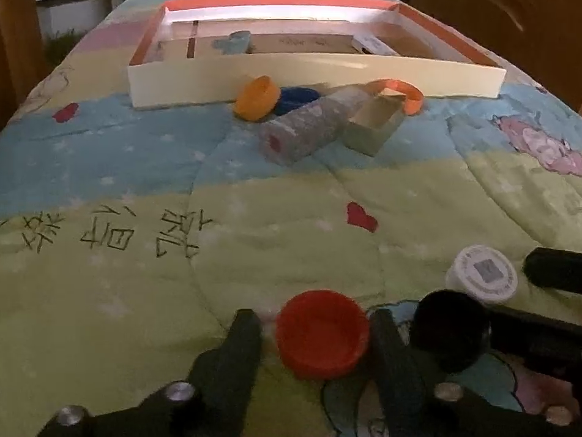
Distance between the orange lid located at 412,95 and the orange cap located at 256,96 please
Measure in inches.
About 4.4 inches.
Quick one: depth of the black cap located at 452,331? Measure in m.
About 0.125 meters.
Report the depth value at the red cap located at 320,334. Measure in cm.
About 11.5 centimeters.
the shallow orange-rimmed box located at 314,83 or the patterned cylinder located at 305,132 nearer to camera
The patterned cylinder.
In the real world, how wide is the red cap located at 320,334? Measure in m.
About 0.029 meters.
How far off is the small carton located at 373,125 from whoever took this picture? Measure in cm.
About 20.5 centimeters.
